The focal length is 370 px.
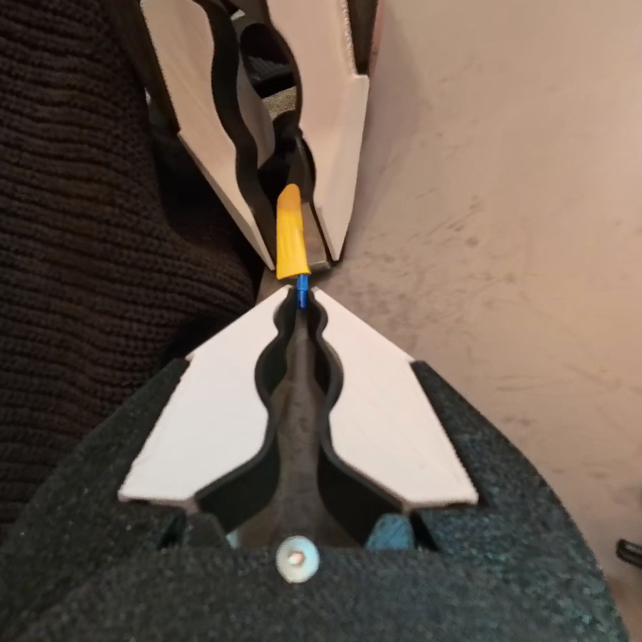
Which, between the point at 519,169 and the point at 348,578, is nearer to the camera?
the point at 348,578

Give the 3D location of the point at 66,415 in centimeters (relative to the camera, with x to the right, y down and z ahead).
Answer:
(-9.6, 3.5, 13.5)

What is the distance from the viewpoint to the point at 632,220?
116mm

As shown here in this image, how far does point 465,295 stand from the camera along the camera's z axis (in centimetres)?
13.2

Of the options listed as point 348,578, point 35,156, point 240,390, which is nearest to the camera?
point 348,578

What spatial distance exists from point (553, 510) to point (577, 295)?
77 millimetres

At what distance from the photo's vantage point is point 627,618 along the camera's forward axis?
0.313 ft

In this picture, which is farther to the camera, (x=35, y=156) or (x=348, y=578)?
(x=35, y=156)

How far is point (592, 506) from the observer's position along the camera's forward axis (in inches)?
4.08

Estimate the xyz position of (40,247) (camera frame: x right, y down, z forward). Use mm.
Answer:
(-101, -26, 129)

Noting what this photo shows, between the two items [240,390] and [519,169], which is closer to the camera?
[240,390]

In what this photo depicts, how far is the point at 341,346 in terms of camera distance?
0.329ft

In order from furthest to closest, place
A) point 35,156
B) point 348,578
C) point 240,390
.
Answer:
1. point 35,156
2. point 240,390
3. point 348,578

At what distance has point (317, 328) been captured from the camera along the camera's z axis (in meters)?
0.12

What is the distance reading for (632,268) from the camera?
0.370 feet

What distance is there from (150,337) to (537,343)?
0.14m

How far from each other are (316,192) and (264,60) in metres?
0.11

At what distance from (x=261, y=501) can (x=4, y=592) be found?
0.131 ft

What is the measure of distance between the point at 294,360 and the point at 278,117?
13.1 centimetres

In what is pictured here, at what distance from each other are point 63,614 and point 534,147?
170 mm

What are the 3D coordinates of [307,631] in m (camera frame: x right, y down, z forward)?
(-0.002, 0.038, 0.045)

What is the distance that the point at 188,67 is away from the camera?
0.13 meters

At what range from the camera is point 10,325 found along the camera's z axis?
0.12 m
